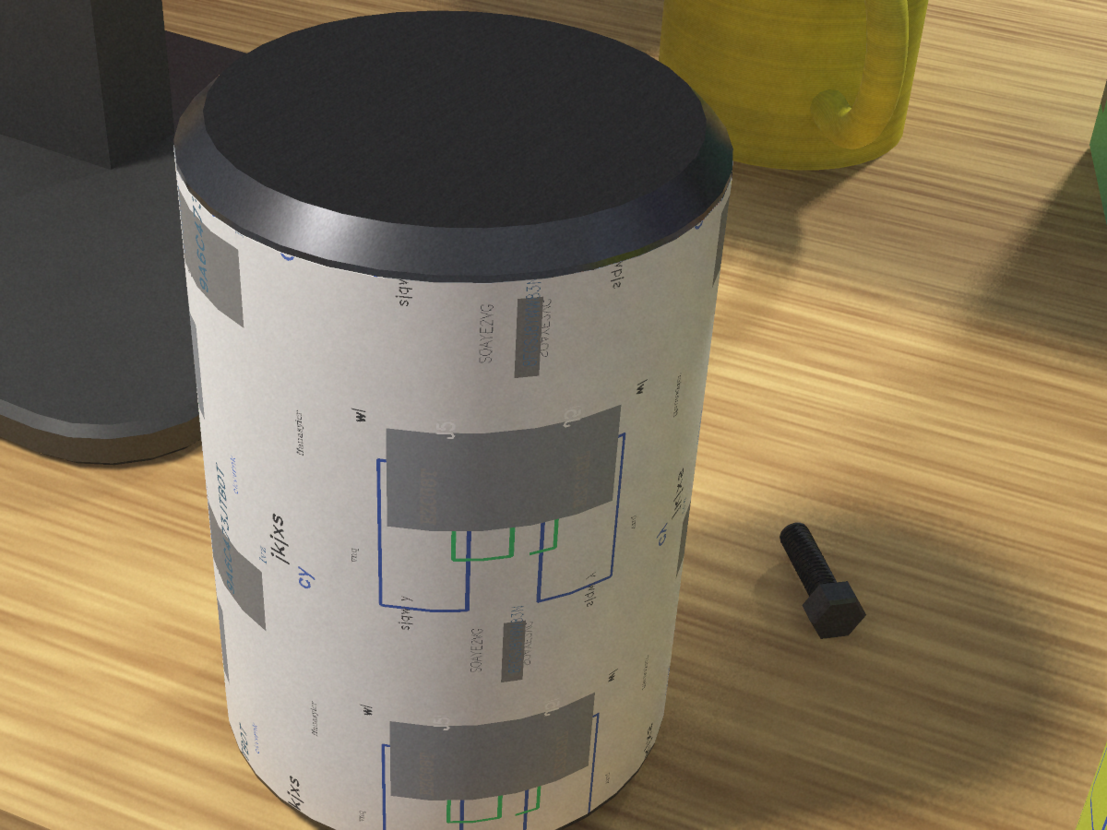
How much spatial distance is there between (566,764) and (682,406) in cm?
6.0

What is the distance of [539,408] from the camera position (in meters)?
0.199

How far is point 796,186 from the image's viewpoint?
0.439 meters

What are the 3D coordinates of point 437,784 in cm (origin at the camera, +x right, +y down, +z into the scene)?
(-1.7, 5.4, 23.6)

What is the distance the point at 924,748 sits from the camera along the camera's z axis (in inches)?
10.77

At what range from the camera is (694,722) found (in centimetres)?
27.6

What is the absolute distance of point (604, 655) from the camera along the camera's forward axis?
0.763ft

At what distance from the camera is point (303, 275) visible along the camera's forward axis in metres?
0.190

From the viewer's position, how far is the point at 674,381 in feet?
0.700

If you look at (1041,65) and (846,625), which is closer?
(846,625)

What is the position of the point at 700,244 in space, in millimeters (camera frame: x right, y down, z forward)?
(19, -21, 204)

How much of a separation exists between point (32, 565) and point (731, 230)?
200 mm

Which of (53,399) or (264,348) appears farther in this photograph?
(53,399)

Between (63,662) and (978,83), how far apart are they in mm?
343

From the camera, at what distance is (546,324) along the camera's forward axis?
7.57 inches

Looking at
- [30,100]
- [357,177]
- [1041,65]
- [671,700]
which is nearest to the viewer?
[357,177]

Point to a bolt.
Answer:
(821, 586)

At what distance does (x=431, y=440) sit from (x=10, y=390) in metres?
0.159
